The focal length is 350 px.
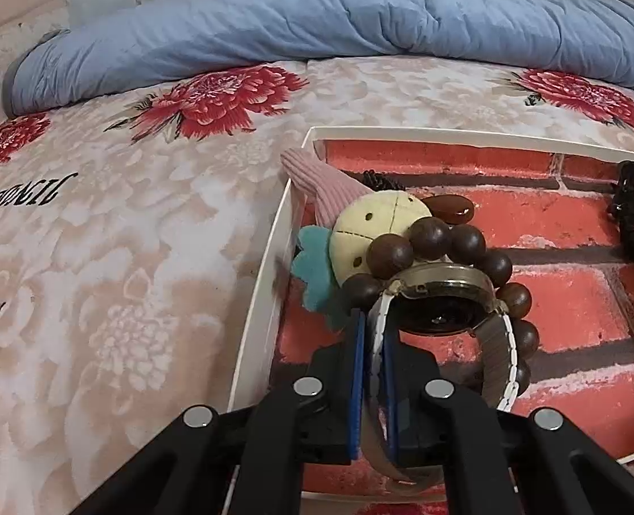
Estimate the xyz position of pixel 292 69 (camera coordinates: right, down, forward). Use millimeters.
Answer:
(-47, -294, 500)

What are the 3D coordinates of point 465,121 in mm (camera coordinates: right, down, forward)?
(148, -138, 315)

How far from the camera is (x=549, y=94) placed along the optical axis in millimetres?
385

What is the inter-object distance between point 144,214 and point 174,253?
0.06 meters

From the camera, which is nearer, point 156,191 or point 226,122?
point 156,191

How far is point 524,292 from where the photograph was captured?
0.14 metres

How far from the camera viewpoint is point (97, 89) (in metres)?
0.56

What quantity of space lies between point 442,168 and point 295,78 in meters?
0.31

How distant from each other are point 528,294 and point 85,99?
845 mm

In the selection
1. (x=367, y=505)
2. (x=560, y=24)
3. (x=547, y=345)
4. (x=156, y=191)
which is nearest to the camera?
(x=367, y=505)

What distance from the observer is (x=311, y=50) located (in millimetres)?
512

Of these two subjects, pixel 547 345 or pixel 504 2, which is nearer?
pixel 547 345

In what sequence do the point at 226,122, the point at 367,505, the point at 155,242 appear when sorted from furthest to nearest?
the point at 226,122
the point at 155,242
the point at 367,505

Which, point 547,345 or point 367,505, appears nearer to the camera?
point 367,505

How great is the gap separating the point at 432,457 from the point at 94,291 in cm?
22.3

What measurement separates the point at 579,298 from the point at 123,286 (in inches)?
10.91

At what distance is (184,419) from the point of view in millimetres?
70

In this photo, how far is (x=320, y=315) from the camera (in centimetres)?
17.7

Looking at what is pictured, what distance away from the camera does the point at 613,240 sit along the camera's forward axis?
7.29 inches

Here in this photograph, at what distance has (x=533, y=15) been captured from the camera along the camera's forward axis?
43.0cm

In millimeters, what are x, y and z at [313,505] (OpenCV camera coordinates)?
(-6, 97, 113)

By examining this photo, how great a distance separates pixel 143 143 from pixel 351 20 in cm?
37.3

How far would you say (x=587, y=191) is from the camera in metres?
0.23
